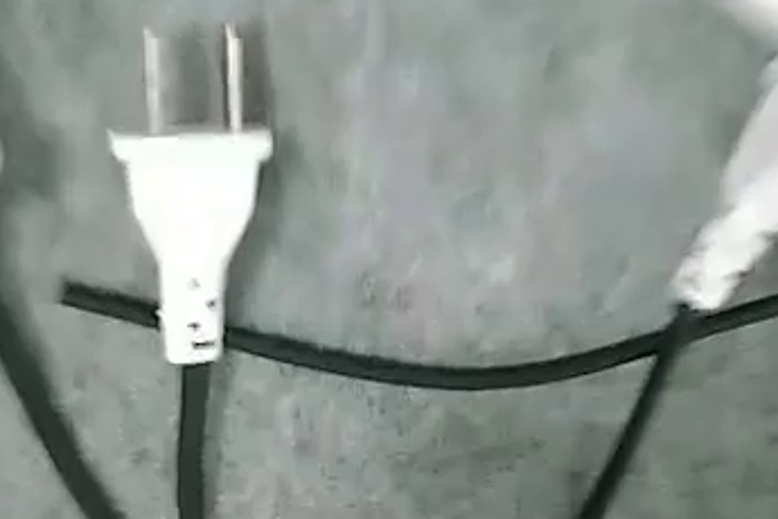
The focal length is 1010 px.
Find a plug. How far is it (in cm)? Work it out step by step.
Pixel: (192, 179)
Edges: (131, 208), (258, 174)
Span in the image = √((258 − 131)² + (208 − 174)²) = 131 px
Real span ≈ 2.1 cm
Distance from the camera = focal length × real span ÷ span in the image = 1010 × 2.1 ÷ 131 = 16.2 cm
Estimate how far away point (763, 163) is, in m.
0.156
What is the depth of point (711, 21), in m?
0.162
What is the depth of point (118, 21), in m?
0.160
